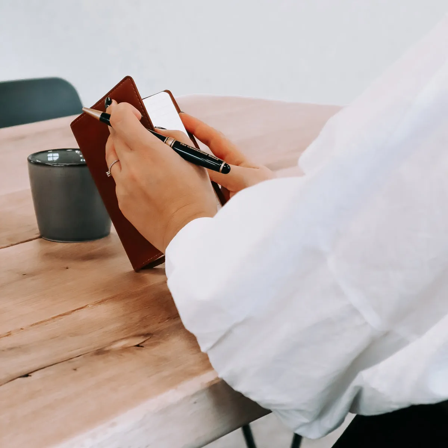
1. Size comparison between the gray ceramic mug @ (66, 197) and the black pen @ (176, 146), please. Which is bigger?
The black pen
2. Next, the distance between the black pen @ (176, 146) and the leather passport holder @ (106, 185).
8.0cm
3. Can u tell how long the leather passport holder @ (106, 185) is
15.5cm
